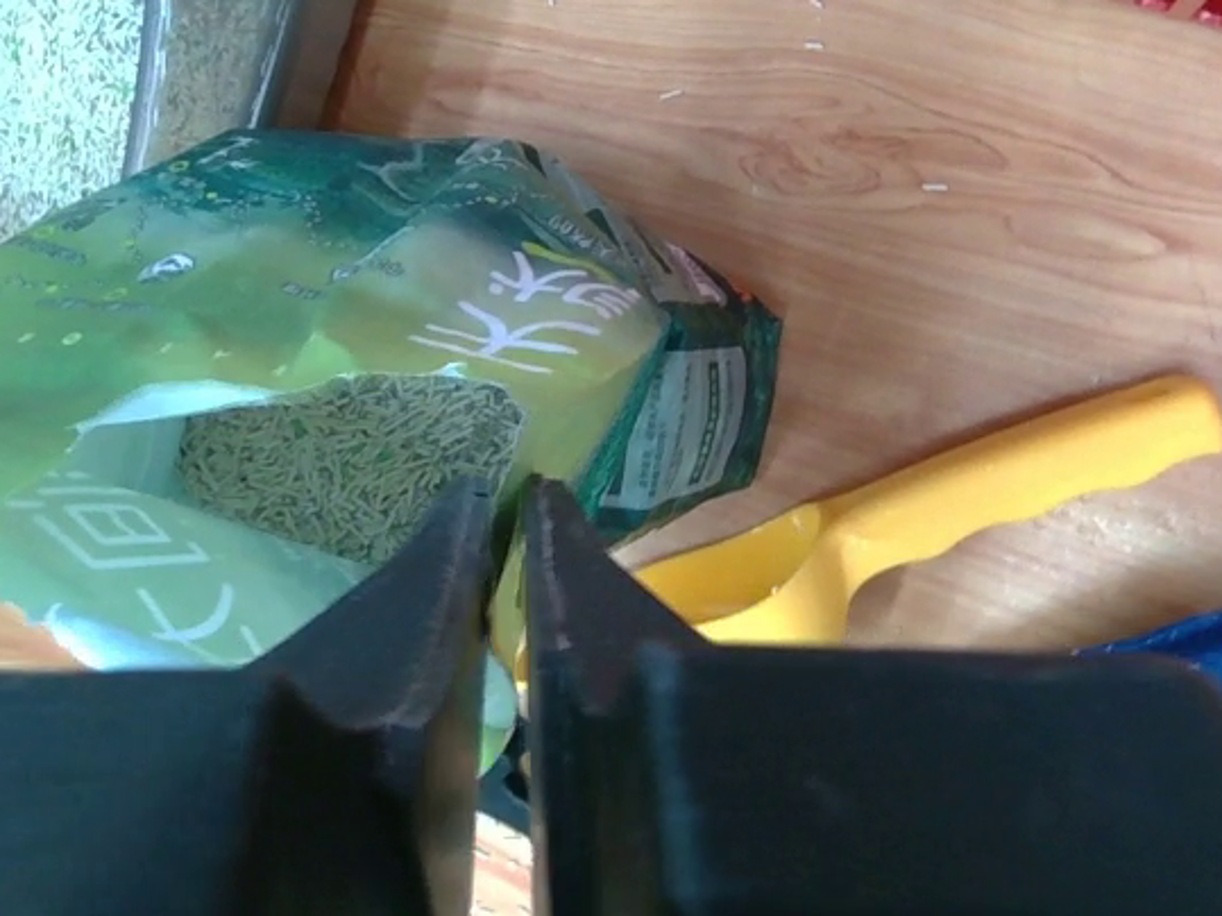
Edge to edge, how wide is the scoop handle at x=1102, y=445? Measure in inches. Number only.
1.1
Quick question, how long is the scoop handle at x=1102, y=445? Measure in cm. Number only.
11.2
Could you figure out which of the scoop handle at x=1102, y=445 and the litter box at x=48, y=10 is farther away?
litter box
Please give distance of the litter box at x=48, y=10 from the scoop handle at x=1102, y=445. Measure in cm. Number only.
45.0
